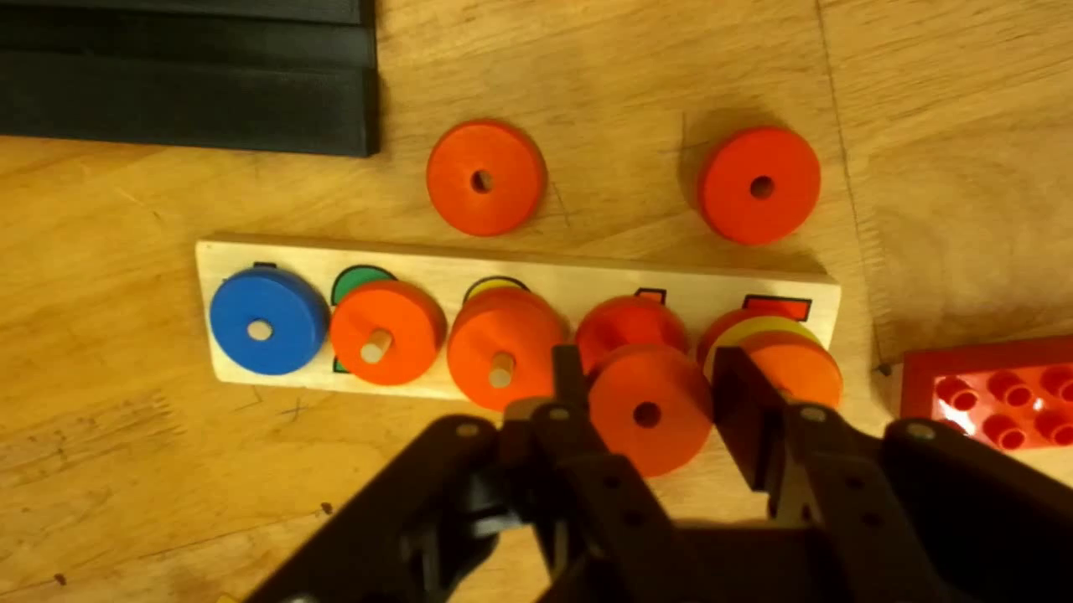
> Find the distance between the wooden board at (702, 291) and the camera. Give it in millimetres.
Close to 202 millimetres.
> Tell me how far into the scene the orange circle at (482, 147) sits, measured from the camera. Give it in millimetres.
Roughly 190 millimetres from the viewpoint.
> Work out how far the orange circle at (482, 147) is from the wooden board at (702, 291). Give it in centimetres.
About 8.5 centimetres, straight-line.
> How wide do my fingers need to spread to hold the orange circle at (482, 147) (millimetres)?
Close to 37 millimetres.
